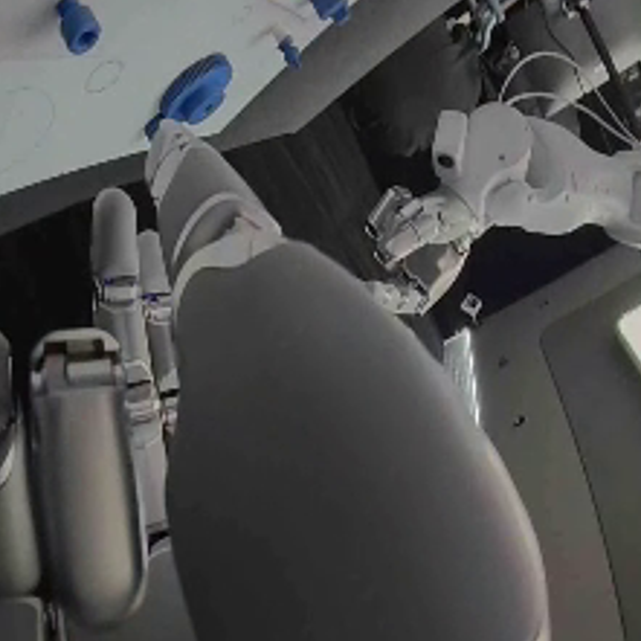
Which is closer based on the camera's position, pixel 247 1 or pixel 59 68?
pixel 59 68

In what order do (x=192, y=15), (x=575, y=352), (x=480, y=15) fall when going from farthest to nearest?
(x=575, y=352)
(x=480, y=15)
(x=192, y=15)

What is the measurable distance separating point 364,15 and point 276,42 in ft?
0.564

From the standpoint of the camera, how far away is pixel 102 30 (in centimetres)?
12.3

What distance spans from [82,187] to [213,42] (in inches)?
5.57

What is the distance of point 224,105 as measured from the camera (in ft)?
1.120

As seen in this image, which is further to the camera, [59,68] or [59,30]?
[59,68]

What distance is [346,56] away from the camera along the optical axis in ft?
1.677

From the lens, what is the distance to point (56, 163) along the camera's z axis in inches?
7.54

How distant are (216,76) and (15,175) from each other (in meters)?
0.142

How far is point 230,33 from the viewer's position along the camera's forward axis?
227 millimetres

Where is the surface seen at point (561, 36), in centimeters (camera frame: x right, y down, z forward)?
(102.1, -90.4, 129.2)

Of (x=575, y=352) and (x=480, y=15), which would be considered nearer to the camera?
(x=480, y=15)

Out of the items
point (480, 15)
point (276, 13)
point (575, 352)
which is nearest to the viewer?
point (276, 13)

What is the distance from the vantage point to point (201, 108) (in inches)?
9.86

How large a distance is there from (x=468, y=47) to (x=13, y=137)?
1.634 m

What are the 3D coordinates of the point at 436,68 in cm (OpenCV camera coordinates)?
(45.4, -74.5, 132.3)

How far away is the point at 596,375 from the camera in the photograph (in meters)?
2.176

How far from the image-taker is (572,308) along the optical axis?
2672 mm

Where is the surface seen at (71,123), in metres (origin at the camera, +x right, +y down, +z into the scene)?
(-0.131, -0.085, 0.168)

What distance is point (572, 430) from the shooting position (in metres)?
2.118

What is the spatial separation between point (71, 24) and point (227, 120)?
12.25 inches

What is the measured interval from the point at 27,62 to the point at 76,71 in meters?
0.028
